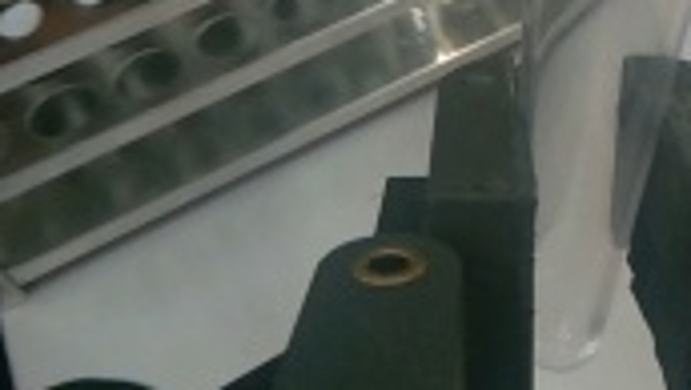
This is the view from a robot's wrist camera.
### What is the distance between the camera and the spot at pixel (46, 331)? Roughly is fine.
Approximately 26 cm.

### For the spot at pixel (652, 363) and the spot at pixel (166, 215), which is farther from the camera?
The spot at pixel (166, 215), I'd say.

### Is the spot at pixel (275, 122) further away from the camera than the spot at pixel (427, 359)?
yes

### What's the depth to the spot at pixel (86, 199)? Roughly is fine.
It's 26 cm away.

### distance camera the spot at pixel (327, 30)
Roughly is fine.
I'd estimate 24 cm.

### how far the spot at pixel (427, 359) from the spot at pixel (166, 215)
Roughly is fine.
Around 21 cm, point to point.

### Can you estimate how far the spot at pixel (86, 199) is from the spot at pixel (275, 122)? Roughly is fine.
About 6 cm.

